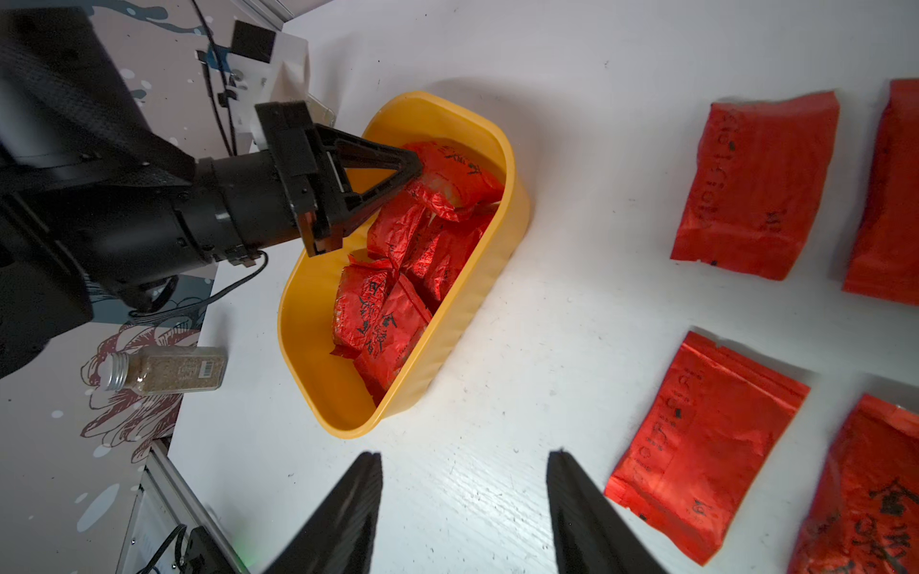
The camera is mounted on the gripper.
Please say distance from gripper finger tip until the yellow plastic storage box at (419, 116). [mm] Leave out the unit.
259
